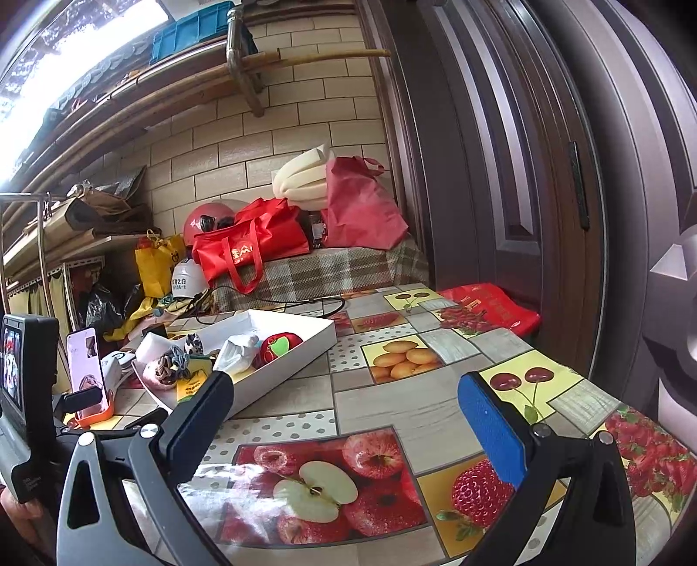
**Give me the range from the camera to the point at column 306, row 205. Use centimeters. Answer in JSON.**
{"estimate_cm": 96.9}

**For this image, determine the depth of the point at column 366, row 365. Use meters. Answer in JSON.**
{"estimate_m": 0.387}

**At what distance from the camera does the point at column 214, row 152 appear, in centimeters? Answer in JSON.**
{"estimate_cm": 106.2}

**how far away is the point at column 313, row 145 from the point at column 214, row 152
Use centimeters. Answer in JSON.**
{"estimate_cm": 49.0}

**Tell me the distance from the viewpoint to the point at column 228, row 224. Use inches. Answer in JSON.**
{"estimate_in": 37.6}

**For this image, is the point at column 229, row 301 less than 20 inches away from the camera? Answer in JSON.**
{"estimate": false}

